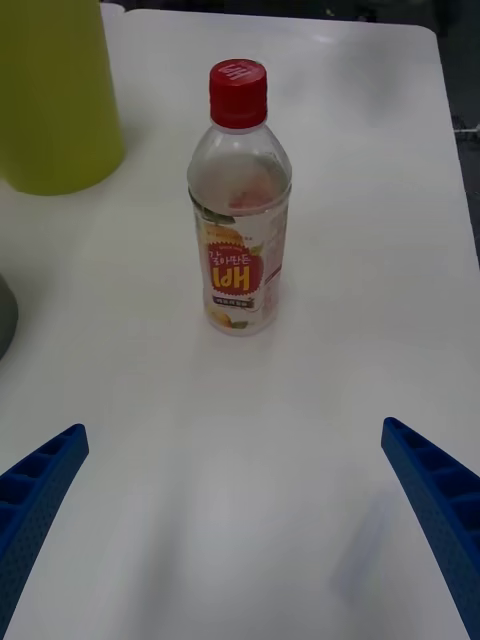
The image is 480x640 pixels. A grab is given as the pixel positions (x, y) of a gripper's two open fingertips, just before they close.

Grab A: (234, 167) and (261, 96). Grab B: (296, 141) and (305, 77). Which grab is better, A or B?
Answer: A

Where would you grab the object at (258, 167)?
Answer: [[184, 126], [289, 142]]

